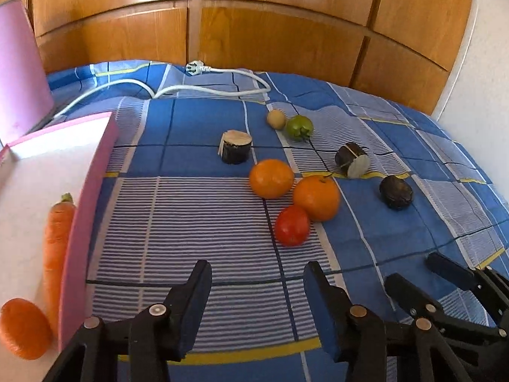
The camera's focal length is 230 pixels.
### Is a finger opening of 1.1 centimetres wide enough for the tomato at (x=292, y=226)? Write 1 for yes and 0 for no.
0

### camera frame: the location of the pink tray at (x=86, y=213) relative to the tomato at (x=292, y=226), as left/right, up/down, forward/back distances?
left by 14.5 centimetres / up by 0.8 centimetres / back by 2.4 centimetres

